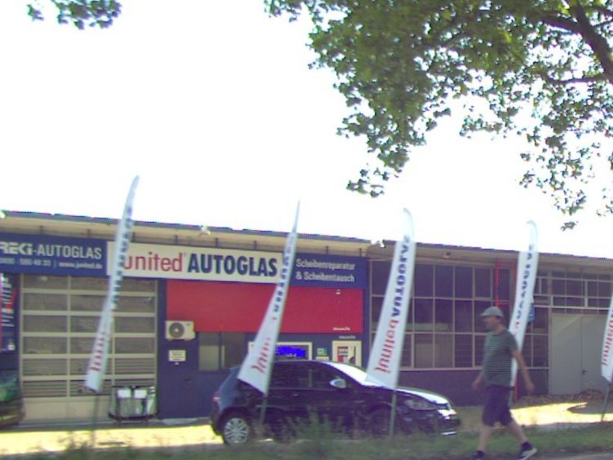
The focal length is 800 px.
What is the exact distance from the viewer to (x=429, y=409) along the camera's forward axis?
11244 mm

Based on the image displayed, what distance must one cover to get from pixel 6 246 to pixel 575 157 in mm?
14730

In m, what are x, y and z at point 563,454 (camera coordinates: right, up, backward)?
(2.89, -2.42, -8.55)

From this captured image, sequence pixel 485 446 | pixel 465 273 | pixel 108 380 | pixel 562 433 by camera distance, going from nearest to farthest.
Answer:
pixel 485 446, pixel 562 433, pixel 108 380, pixel 465 273

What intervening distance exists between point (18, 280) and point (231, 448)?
15.6 meters

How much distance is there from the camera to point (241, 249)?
2479 cm

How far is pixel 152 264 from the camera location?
2381cm

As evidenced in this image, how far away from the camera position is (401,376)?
12.5m

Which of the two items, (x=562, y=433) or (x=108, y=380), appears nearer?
(x=562, y=433)

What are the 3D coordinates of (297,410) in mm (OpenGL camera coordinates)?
(-107, -2122, -9838)

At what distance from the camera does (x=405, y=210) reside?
11.9 metres

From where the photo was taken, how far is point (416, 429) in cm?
1070

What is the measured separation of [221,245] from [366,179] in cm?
1238

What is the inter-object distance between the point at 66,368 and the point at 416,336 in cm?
1117

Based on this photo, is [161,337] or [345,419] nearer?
[345,419]

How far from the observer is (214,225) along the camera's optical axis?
2469cm

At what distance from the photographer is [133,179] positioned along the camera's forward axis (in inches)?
419

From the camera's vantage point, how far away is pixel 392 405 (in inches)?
439

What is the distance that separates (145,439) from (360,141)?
536 centimetres

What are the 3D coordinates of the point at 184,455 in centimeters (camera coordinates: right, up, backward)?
(-125, -225, -847)

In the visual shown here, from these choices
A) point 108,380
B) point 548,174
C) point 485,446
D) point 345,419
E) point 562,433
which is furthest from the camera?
point 108,380

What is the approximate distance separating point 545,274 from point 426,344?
543 cm
